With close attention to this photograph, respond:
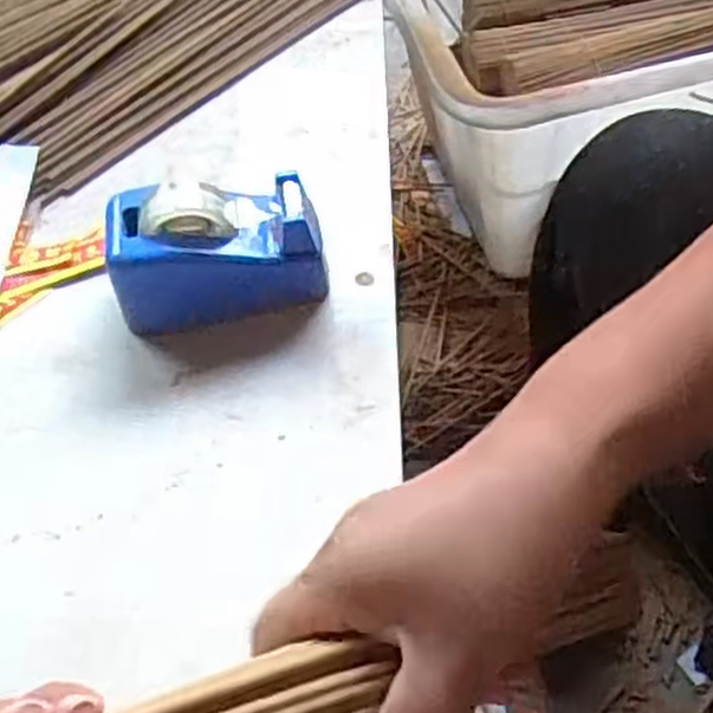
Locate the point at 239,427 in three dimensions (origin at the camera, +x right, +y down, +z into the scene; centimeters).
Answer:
(-5.2, 3.1, 42.5)

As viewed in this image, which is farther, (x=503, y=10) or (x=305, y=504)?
(x=503, y=10)

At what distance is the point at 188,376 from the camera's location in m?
0.44

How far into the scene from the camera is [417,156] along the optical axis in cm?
111.9

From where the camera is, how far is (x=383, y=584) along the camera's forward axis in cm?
26.5

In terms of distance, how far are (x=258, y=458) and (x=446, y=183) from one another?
2.357 ft

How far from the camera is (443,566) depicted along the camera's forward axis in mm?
262

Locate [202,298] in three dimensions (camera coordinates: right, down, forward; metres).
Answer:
(-0.073, -0.028, 0.446)

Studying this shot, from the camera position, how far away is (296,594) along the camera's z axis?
27.6cm

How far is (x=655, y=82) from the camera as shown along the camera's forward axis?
2.373ft

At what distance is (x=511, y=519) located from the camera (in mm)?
263

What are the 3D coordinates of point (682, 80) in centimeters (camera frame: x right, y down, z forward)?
(27.4, -23.0, 72.7)

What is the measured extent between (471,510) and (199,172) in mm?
331

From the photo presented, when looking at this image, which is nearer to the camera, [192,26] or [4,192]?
[4,192]

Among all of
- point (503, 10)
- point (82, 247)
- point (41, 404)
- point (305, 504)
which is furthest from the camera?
point (503, 10)

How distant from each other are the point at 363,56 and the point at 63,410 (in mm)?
299

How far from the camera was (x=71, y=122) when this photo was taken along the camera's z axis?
547 millimetres

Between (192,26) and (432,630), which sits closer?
(432,630)

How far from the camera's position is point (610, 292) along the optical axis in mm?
530

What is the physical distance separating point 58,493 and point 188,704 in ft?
0.61

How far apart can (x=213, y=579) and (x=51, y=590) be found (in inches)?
2.49

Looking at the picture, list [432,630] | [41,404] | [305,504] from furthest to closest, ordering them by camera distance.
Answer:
[41,404] > [305,504] > [432,630]

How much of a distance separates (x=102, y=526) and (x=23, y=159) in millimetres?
232
